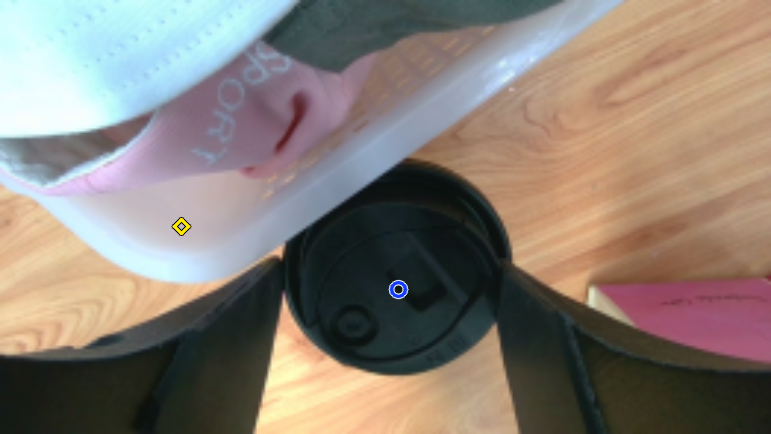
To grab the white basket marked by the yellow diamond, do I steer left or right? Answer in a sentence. The lateral correction needed for the white basket marked by the yellow diamond is to the left.
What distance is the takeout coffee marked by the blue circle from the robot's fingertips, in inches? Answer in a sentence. Distance from the claw tips to the takeout coffee marked by the blue circle is estimated at 0.5 inches.
